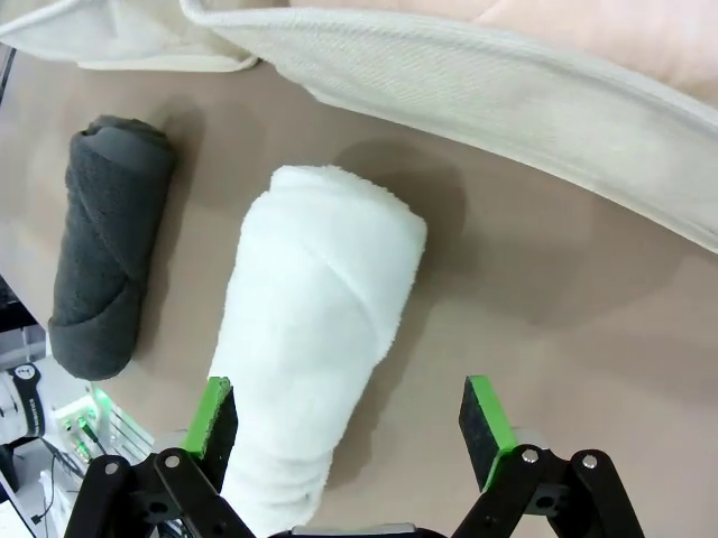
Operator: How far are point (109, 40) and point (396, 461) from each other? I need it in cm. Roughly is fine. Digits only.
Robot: 33
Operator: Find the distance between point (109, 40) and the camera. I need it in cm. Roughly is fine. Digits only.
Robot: 20
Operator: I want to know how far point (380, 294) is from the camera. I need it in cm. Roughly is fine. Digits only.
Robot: 17
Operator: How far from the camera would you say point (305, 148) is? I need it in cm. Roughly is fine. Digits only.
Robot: 24
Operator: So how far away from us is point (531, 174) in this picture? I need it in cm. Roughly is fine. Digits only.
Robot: 19
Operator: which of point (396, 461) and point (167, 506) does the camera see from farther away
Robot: point (396, 461)
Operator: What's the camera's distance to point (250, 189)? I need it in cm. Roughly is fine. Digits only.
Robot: 25
